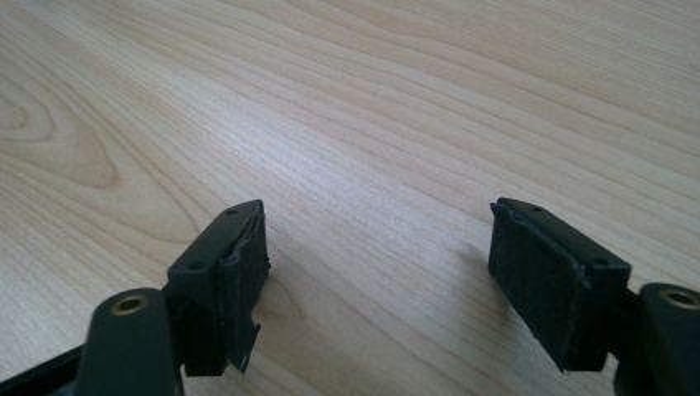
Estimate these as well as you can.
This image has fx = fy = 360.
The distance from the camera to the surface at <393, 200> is 11.9 centimeters.
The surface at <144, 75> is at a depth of 14.7 centimeters.
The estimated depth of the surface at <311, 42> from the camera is 15.8 centimeters.
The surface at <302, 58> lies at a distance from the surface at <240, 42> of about 3.0 centimeters.
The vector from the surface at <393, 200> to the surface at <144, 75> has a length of 11.5 centimeters.
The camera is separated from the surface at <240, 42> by 15.7 centimeters.
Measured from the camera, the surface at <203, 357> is 6.6 centimeters away.
